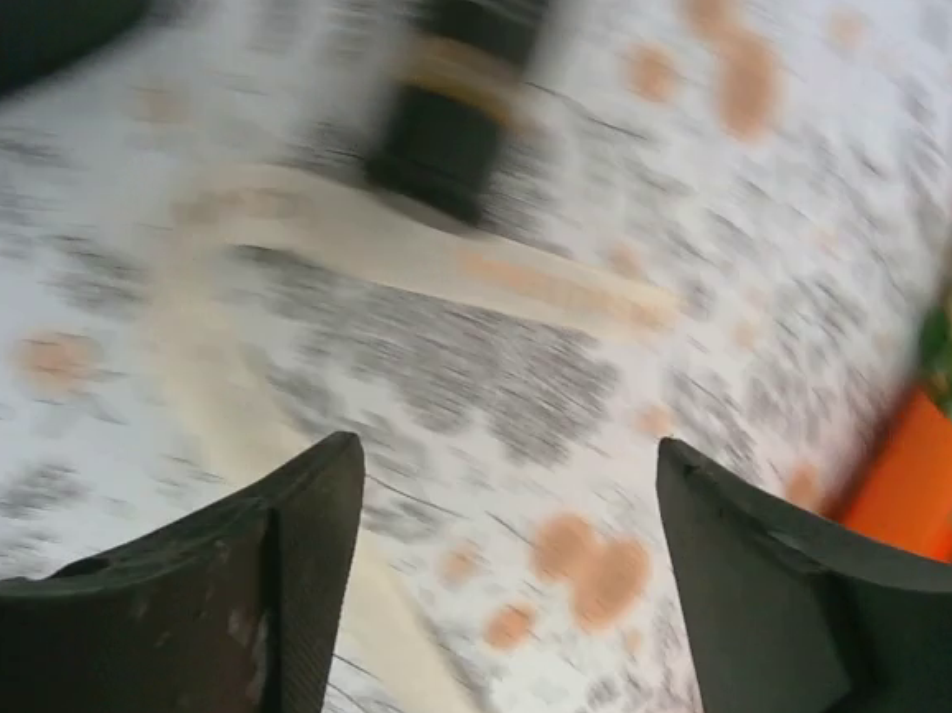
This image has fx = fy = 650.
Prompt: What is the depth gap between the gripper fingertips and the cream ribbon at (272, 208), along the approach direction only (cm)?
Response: 6.2

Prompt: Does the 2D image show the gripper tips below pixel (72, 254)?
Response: yes

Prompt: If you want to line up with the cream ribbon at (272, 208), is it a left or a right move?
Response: left

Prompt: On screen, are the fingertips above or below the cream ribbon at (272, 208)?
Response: below

